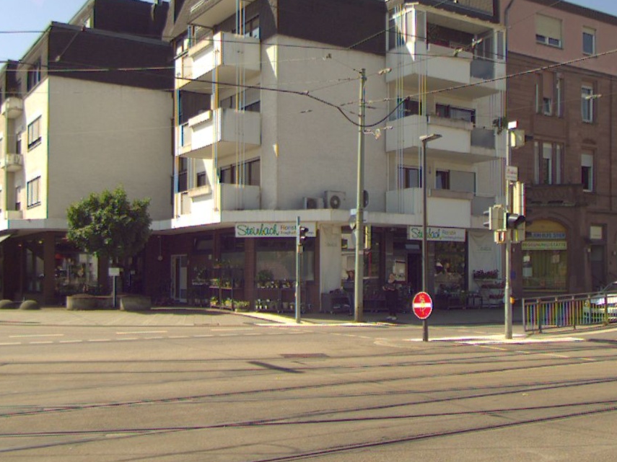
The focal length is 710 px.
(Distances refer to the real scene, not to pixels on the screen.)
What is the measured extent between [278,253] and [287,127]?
4752 millimetres

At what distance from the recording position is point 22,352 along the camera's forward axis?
43.1 feet

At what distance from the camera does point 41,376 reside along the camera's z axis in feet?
32.5

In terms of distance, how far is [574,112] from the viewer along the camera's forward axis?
36724 millimetres

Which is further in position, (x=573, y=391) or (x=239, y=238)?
(x=239, y=238)

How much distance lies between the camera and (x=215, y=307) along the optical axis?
27675 mm

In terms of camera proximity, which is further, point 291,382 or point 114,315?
point 114,315

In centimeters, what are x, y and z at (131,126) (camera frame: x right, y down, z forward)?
(-851, -483, 3380)

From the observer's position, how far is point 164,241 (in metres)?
34.5

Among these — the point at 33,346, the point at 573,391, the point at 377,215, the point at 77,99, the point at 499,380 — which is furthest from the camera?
the point at 77,99

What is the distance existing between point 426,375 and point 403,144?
61.5 ft

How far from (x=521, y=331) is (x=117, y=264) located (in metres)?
20.7

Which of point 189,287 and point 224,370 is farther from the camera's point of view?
point 189,287

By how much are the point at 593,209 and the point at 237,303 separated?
20139 mm

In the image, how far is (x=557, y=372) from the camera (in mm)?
10934

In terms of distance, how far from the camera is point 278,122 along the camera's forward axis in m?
26.7

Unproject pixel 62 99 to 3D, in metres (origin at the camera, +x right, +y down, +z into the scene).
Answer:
(-11.28, -5.76, 31.99)

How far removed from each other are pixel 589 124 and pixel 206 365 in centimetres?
3140

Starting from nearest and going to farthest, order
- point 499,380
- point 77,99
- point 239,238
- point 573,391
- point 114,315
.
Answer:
point 573,391, point 499,380, point 114,315, point 239,238, point 77,99

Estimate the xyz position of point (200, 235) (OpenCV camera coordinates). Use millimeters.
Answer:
(-5092, 195, 33105)

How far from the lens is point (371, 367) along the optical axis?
11259 millimetres

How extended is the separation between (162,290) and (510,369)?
22.1m

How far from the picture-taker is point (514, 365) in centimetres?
1200
